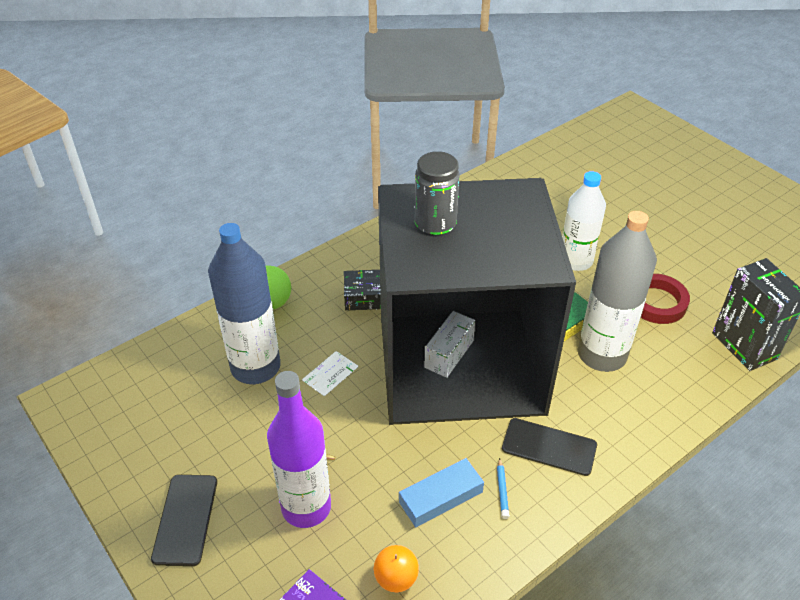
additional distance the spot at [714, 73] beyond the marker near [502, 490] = 2.3m
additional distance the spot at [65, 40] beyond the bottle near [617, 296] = 2.4m
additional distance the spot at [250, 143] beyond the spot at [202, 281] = 0.5m
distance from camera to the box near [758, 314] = 1.4m
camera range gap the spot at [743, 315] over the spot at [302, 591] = 0.3m
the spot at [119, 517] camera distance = 1.3m
